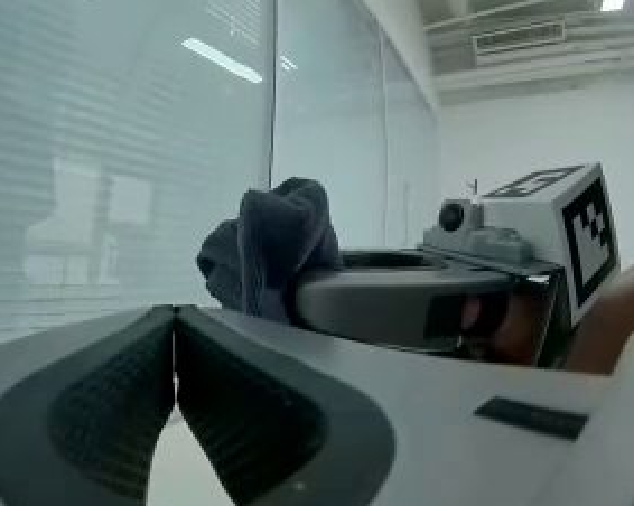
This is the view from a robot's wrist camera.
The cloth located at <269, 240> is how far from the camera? 5.4 inches
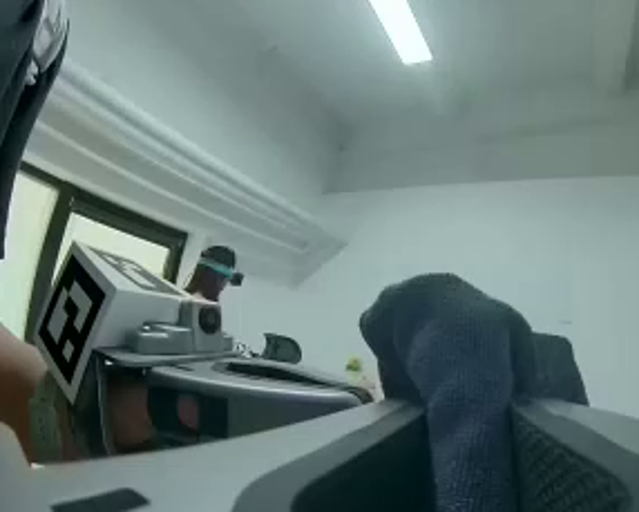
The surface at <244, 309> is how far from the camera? 117.3 inches
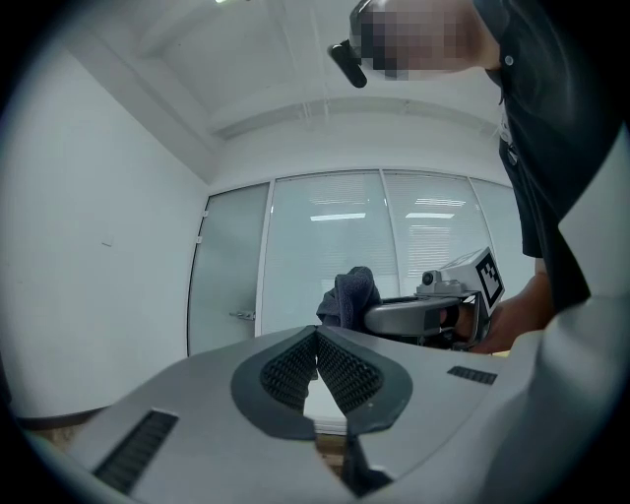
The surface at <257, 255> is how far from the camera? 50.0 inches
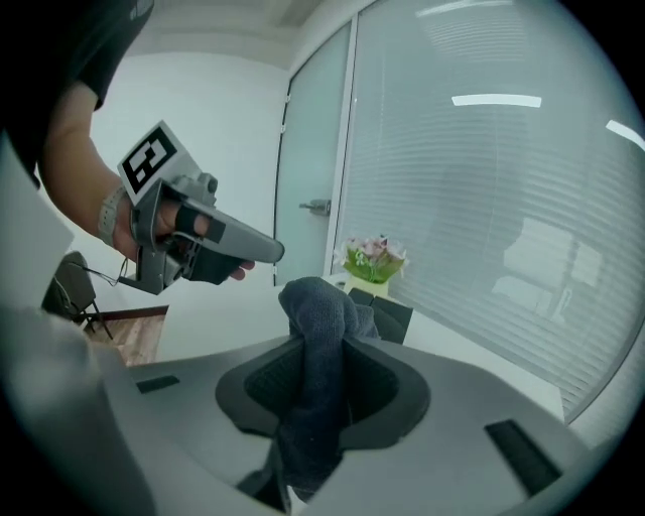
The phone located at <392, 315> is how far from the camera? 9.3 inches
